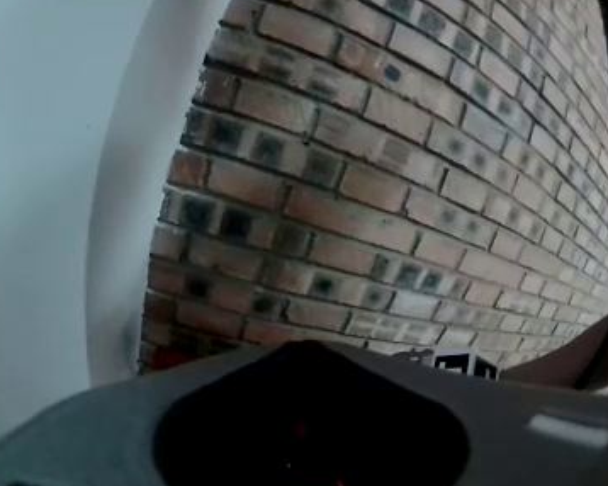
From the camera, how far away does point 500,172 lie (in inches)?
16.47

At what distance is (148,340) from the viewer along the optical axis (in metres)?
0.43

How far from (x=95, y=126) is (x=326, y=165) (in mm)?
292

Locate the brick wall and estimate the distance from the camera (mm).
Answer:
(440, 133), 376 mm

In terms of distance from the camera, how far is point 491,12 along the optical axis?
30.5 centimetres

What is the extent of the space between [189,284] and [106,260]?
0.18 m

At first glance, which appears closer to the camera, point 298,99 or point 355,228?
point 298,99

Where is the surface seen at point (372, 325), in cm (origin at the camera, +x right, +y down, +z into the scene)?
(13.3, 16.2, 48.4)

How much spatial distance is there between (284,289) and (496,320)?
1.812 ft

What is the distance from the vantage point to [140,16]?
132 millimetres

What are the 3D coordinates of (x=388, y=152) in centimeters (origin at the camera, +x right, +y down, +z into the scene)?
(13.3, -14.2, 37.4)

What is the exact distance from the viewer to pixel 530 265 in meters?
0.52

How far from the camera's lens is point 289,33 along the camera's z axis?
29.4 centimetres

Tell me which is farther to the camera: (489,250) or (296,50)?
(489,250)

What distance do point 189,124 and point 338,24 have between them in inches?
10.47

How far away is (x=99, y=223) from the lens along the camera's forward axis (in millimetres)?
199

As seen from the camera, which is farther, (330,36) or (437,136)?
(437,136)

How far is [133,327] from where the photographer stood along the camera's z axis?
1.223ft
